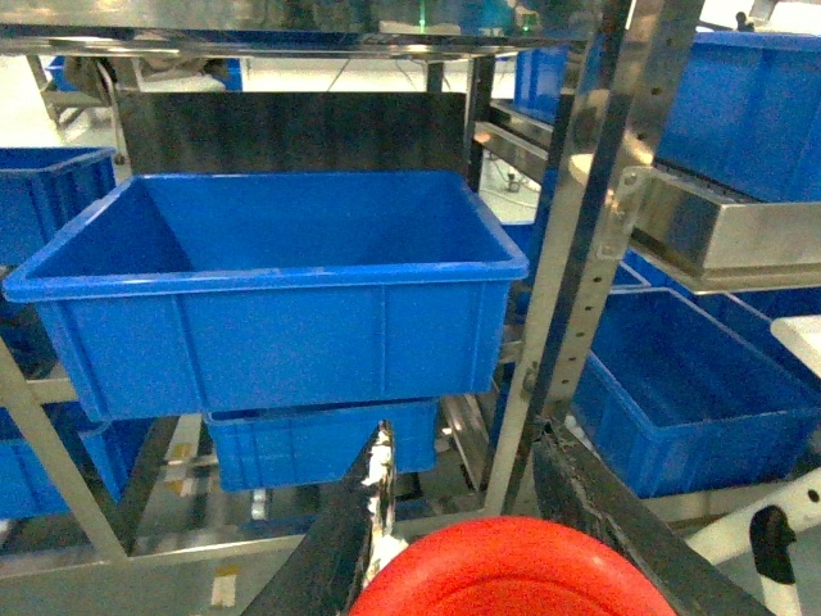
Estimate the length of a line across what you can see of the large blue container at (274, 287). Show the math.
Actual size: about 43.9 cm
Edges: (33, 304), (525, 271)
Size in the image = sqrt((525 - 33)^2 + (304 - 271)^2) = 493 px
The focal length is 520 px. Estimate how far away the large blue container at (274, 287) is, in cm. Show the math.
Depth = focal length * actual size / size in the image = 520 * 43.9 / 493 = 46.3 cm
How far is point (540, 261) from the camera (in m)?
0.659
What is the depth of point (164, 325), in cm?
47.0
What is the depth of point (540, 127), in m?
0.913
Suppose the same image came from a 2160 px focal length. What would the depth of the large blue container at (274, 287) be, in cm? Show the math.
Depth = focal length * actual size / size in the image = 2160 * 43.9 / 493 = 192.3 cm
